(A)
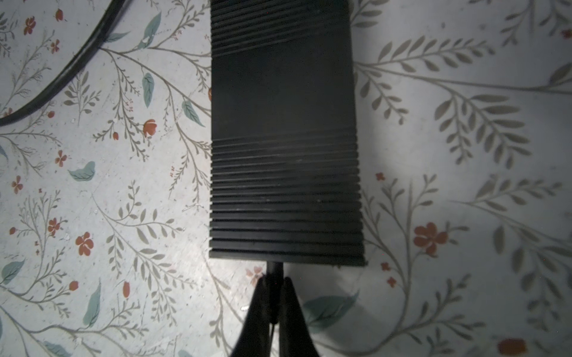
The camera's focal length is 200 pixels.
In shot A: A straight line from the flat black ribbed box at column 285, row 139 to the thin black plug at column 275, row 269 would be 0.055 m long.
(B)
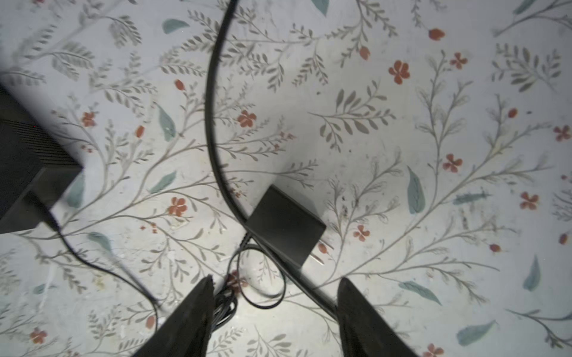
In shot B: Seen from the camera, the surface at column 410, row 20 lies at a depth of 0.161 m.
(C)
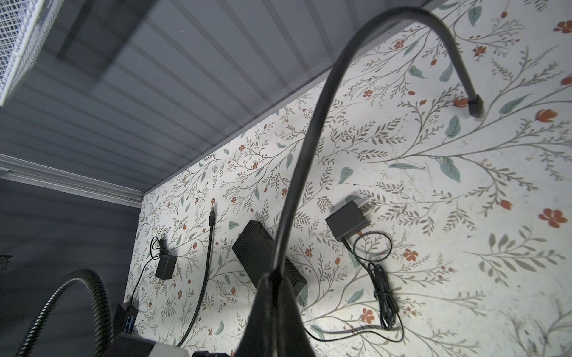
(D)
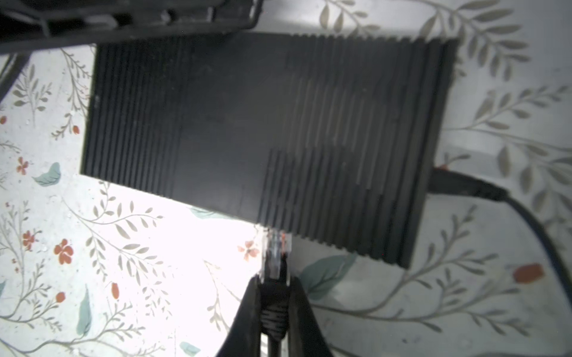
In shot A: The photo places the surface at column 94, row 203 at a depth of 0.147 m.
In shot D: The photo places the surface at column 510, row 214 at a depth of 0.076 m.
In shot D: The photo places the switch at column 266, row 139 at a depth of 0.074 m.
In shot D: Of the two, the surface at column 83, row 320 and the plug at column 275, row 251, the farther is the surface at column 83, row 320.
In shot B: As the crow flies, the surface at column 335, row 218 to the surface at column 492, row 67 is 0.166 m.
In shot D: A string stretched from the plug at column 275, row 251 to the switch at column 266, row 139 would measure 0.042 m.
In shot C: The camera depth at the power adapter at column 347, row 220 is 0.280 m.
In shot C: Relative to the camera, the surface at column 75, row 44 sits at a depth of 0.346 m.
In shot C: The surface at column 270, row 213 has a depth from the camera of 0.394 m.
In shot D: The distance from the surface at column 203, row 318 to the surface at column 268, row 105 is 0.109 m.
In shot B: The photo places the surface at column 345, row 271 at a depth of 0.162 m.
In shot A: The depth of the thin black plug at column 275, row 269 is 0.091 m.
